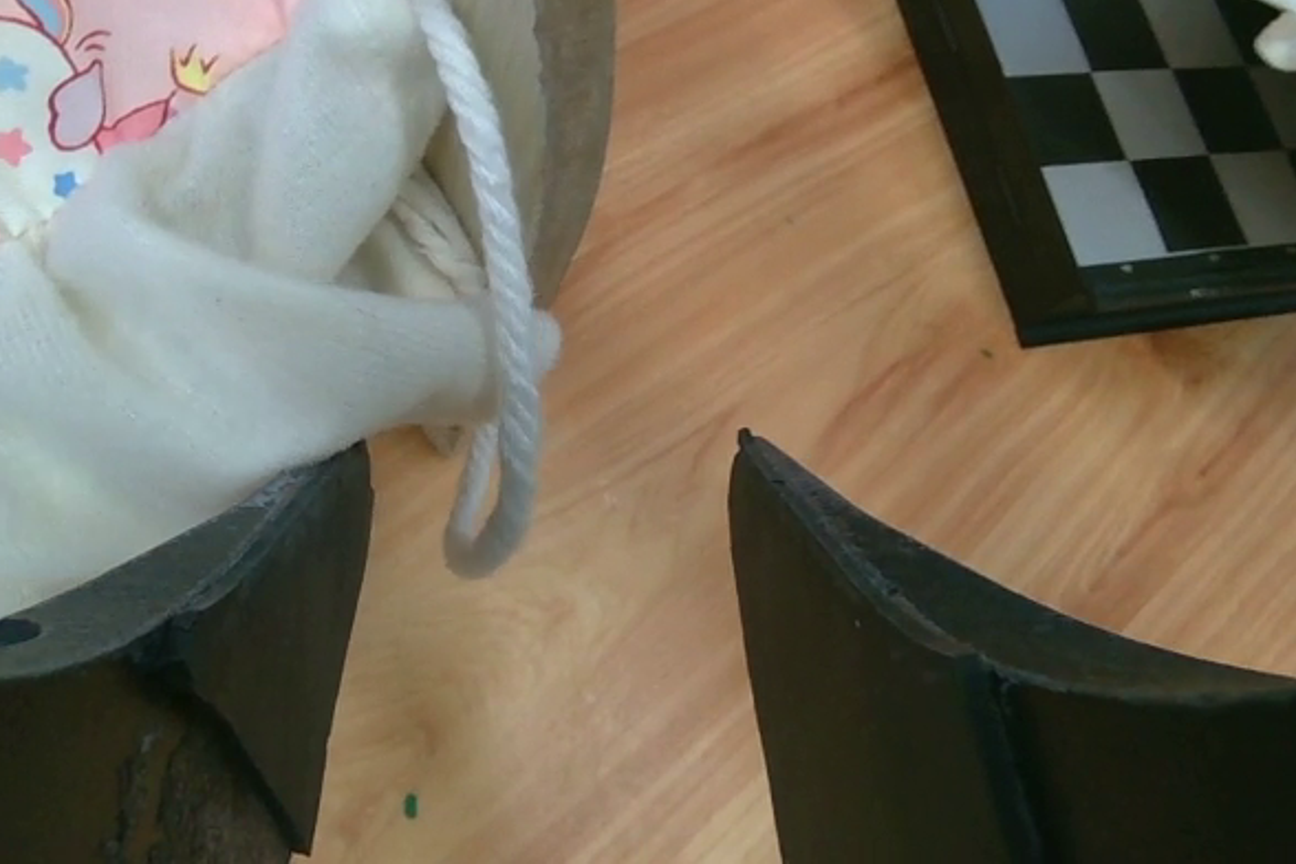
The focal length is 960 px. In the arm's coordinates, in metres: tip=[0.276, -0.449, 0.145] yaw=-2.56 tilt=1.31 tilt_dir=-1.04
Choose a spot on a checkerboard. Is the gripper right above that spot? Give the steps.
Checkerboard: pixel (1206, 186)
Spot straight below the gripper: (465, 589)
Error right in the image ≈ 0.244 m
Error up in the image ≈ 0.136 m
Image right, in the arm's axes = (cos(yaw), sin(yaw)) = (cos(-2.56), sin(-2.56)) = (-0.836, -0.549)
Image up, in the arm's axes = (-sin(yaw), cos(yaw)) = (0.549, -0.836)
Move = error right × image right + error up × image up = 0.244 × (-0.836, -0.549) + 0.136 × (0.549, -0.836) = (-0.129, -0.248) m
Target = tip + move = (0.276, -0.449) + (-0.129, -0.248) = (0.147, -0.697) m
Length of the move = √((-0.129)² + (-0.248)²) = 0.280 m
Lined up (within 0.02 m)? 0.280 ≥ 0.02, so no
